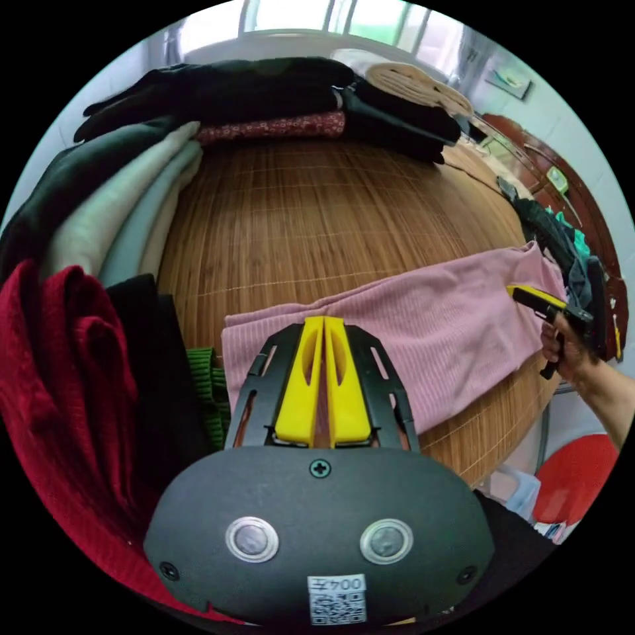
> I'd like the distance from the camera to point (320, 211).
30.5 centimetres
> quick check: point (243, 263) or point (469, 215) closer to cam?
Point (243, 263)
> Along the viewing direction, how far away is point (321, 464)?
4.9 centimetres
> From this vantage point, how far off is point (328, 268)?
27.4 centimetres
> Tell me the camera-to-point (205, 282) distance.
24.5 centimetres
